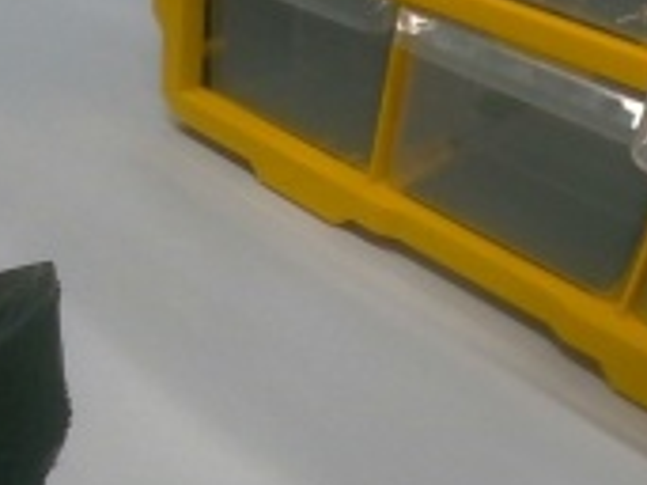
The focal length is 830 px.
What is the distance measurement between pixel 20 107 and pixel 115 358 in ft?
0.686

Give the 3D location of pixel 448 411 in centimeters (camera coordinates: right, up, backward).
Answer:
(4.4, -6.0, -29.1)

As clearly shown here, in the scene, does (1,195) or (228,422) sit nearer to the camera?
(228,422)

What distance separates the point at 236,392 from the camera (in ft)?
0.940

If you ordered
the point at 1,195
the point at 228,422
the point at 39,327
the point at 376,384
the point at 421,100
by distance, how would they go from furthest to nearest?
1. the point at 1,195
2. the point at 421,100
3. the point at 376,384
4. the point at 228,422
5. the point at 39,327

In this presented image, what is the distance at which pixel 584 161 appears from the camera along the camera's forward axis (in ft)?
0.983

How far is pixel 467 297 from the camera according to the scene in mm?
349

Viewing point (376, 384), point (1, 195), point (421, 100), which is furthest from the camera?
point (1, 195)

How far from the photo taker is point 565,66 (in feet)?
0.944

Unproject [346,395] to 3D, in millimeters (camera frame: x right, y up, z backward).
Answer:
(8, -55, -292)

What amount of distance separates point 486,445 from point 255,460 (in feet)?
0.261

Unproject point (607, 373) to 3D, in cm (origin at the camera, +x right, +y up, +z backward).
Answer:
(10.7, -4.9, -30.9)

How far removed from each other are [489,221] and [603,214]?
4.9cm

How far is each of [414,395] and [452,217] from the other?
0.288 feet

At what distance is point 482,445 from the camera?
0.280 metres

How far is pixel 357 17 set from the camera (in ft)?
1.090

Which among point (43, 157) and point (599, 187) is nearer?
point (599, 187)

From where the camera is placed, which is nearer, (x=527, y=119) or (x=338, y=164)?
(x=527, y=119)

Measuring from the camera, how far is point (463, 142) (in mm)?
333

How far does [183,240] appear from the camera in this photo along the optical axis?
0.358 m

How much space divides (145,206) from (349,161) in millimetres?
96

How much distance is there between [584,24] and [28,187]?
0.820 ft

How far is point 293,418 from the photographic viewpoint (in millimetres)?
280
